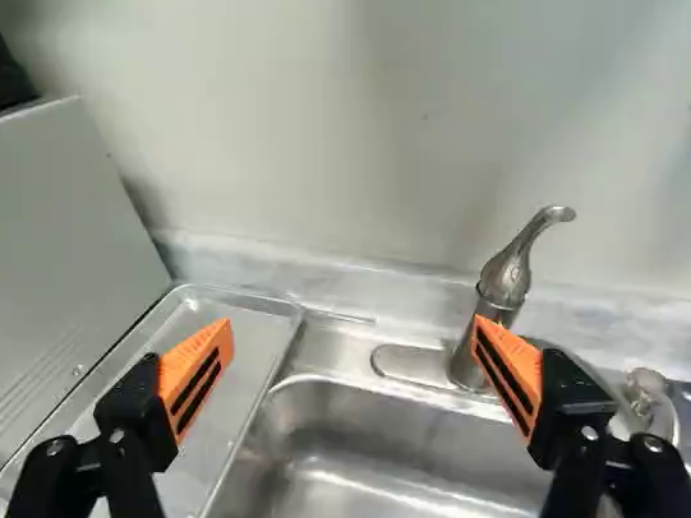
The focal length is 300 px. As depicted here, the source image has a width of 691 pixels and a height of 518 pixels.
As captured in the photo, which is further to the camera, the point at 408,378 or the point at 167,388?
the point at 408,378

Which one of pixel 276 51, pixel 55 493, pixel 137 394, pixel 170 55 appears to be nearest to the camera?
pixel 55 493

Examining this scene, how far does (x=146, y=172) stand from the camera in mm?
474

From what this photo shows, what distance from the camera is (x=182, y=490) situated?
12.61 inches

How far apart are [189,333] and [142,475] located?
1.412 feet

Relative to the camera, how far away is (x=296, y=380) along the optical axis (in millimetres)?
422

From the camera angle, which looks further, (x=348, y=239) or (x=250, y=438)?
(x=348, y=239)

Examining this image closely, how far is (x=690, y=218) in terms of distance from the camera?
320 millimetres

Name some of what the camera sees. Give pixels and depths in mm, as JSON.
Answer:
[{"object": "faucet", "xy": [492, 300], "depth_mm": 307}, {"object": "tray", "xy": [230, 434], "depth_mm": 364}, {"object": "microwave", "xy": [32, 281], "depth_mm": 321}]

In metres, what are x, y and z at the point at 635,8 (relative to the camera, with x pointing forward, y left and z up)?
(0.234, -0.240, 0.208)

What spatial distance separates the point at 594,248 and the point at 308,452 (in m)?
0.507

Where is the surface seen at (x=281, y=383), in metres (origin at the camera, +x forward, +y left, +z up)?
(0.418, 0.087, -0.170)

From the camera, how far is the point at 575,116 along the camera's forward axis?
0.294 m

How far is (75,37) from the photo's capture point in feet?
1.199

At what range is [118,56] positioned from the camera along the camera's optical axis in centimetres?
36.8

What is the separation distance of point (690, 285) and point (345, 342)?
17.99 inches

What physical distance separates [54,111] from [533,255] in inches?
22.88

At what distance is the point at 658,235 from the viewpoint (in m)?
0.340
